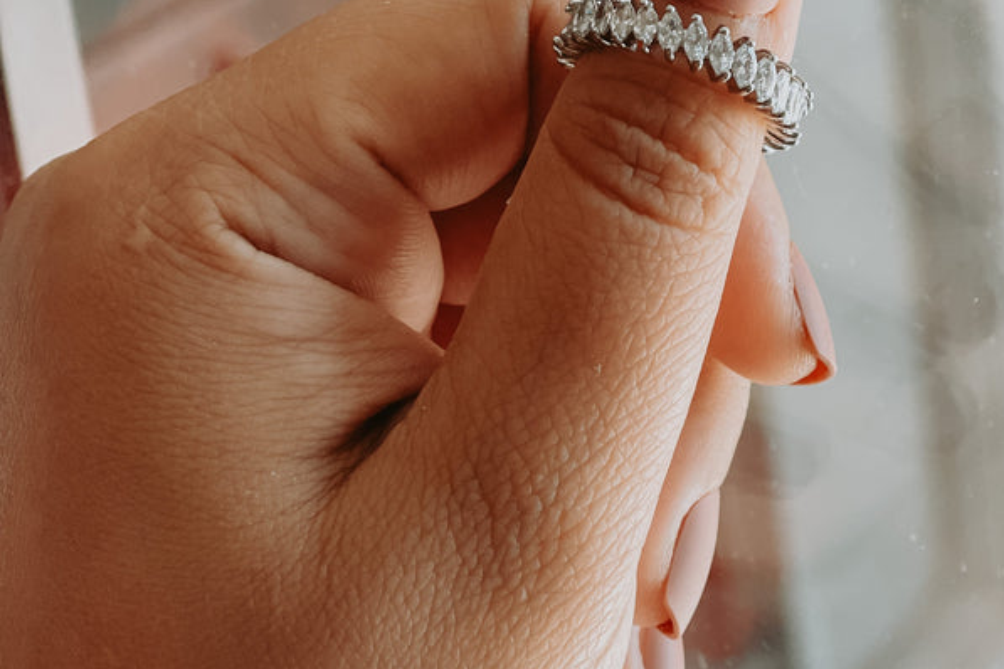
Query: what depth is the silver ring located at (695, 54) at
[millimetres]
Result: 211
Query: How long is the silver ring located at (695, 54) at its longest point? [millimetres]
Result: 22
